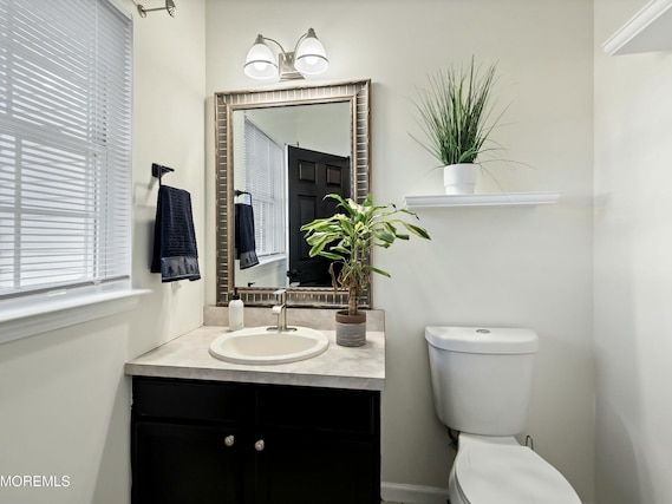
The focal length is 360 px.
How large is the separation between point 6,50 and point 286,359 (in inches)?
46.2

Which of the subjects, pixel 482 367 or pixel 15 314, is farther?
pixel 482 367

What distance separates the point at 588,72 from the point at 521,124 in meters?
0.36

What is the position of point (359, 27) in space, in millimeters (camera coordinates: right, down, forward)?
(115, -1104, 1762)

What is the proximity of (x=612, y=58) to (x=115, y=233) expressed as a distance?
6.87ft

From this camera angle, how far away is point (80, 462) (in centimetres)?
109

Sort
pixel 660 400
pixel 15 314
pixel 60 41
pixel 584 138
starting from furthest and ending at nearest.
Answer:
pixel 584 138 → pixel 660 400 → pixel 60 41 → pixel 15 314

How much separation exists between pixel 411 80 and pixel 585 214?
1016mm

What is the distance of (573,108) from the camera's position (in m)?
1.65

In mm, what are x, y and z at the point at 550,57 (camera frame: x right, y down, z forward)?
(987, -895, 1659)

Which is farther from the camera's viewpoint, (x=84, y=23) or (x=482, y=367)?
(x=482, y=367)

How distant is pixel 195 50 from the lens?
1758 millimetres

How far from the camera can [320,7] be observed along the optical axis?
5.86 ft

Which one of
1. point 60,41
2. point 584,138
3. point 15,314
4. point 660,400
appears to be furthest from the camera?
point 584,138

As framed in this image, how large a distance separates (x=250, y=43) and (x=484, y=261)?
5.28ft

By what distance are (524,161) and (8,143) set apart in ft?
6.20

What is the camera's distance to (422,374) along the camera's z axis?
1.74 m

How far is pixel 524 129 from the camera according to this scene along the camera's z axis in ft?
5.50

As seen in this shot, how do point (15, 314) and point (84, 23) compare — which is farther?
point (84, 23)

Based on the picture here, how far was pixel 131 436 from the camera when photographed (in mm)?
1297

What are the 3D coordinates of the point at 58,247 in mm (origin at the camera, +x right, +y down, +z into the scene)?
(-830, -14, 1057)

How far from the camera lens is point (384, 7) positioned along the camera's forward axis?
1745 mm

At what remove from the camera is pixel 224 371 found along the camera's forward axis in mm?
1229
